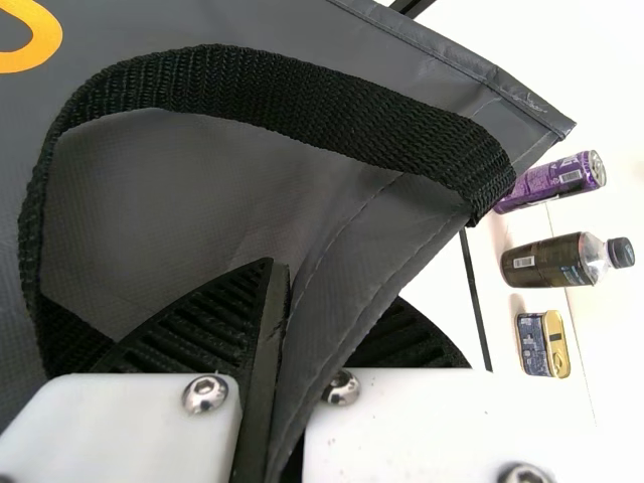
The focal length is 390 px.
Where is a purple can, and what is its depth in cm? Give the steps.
Pixel: (542, 183)
Edges: (541, 165), (551, 198)
Span in pixels = √((551 − 541)² + (198 − 165)²) = 34 px
True span ≈ 5.1 cm
Distance from the camera = focal length × true span ÷ span in pixels = 390 × 5.1 ÷ 34 = 58.5 cm
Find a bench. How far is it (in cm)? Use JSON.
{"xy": [439, 288], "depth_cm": 51.6}
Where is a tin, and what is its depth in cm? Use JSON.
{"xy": [534, 343], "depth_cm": 58.7}
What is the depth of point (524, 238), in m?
0.68
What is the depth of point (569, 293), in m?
0.73
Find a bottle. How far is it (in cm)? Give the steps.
Pixel: (549, 263)
Edges: (565, 235), (569, 286)
Span in pixels = √((569 − 565)² + (286 − 235)²) = 51 px
True span ≈ 7.3 cm
Distance from the camera = focal length × true span ÷ span in pixels = 390 × 7.3 ÷ 51 = 55.8 cm
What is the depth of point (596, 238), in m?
0.55
